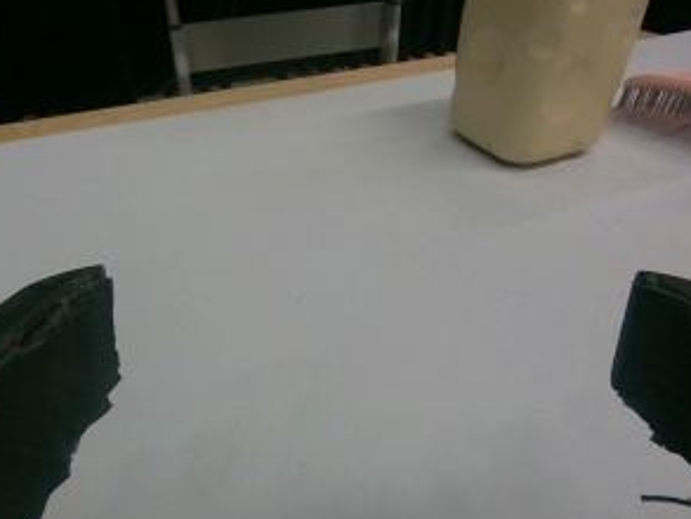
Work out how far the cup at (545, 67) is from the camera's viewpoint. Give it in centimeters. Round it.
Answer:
About 30 cm.
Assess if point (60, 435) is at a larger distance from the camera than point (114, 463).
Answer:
No.
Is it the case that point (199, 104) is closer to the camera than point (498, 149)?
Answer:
No.
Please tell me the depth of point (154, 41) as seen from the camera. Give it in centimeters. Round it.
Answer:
About 158 cm.
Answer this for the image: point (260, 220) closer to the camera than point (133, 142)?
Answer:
Yes.
